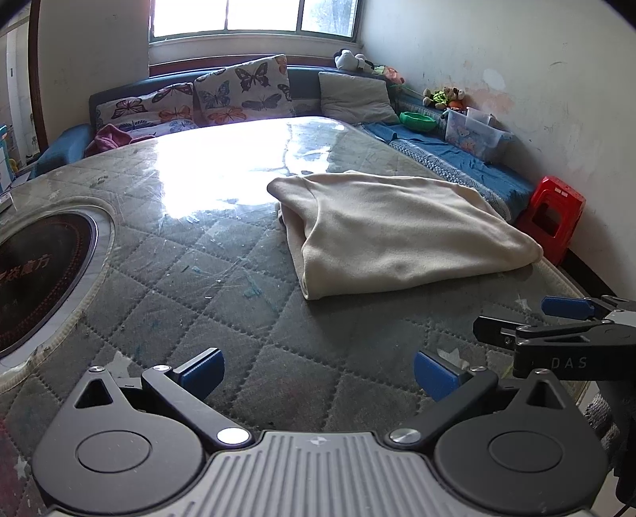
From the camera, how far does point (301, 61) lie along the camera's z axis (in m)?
2.051

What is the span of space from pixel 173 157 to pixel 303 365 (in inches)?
15.68

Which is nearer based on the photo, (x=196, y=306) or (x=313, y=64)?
(x=196, y=306)

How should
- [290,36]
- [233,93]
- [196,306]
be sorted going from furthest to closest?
[290,36] → [233,93] → [196,306]

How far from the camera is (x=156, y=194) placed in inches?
12.45

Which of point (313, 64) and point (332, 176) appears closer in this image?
point (332, 176)

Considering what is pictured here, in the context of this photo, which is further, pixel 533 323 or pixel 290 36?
pixel 290 36

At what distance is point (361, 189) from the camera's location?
0.322 metres

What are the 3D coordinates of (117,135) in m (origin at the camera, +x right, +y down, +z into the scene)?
(-1.020, -0.728, 1.087)

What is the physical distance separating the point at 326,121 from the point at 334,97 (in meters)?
1.566

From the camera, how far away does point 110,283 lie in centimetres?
21.7

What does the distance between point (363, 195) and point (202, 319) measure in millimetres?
213

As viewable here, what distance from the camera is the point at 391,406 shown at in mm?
175

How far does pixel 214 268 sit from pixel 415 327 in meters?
0.176

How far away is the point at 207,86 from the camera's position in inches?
54.97

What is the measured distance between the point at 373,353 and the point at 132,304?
0.194 meters

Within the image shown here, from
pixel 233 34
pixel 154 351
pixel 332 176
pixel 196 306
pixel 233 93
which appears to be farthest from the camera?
pixel 233 34

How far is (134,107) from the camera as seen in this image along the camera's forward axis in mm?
1217

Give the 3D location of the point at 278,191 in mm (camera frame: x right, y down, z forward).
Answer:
(-42, -90, 288)

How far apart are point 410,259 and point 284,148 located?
30.6 centimetres

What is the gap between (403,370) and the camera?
0.645 ft

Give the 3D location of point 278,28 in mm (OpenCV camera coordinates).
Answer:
(-395, -2372, 1994)

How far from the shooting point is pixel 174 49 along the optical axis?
5.314 feet
